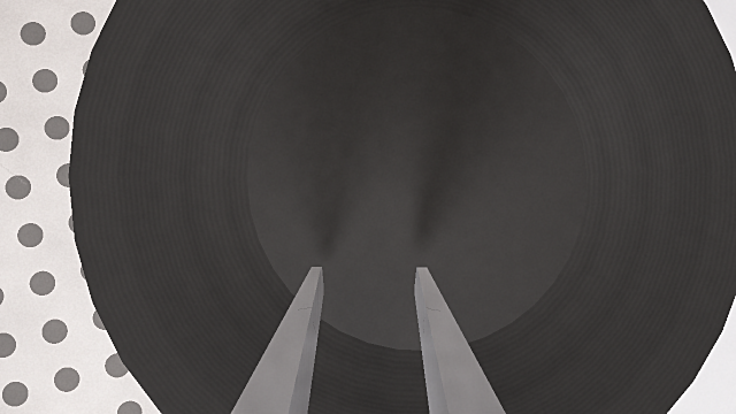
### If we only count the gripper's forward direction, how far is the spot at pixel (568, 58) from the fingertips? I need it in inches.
around 2 inches

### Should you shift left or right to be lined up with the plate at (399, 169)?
right

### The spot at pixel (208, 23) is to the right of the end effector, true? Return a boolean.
false

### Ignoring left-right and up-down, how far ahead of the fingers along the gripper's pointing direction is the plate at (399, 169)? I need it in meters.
around 0.03 meters

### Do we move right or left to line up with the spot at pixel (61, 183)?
left

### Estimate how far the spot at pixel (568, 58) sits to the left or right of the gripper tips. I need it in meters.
right 0.08 meters

